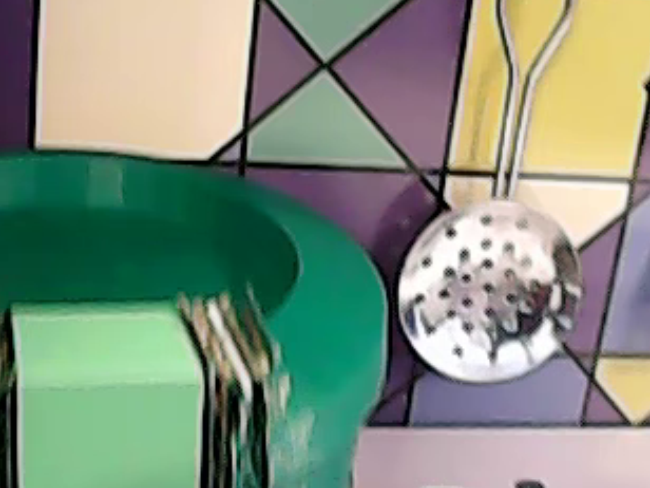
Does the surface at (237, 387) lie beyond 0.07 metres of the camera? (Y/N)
Y
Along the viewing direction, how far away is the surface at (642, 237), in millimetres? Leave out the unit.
383
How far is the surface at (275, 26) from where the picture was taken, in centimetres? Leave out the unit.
33
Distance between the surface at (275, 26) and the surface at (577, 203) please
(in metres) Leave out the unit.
0.10
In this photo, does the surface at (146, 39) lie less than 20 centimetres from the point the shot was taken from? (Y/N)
N
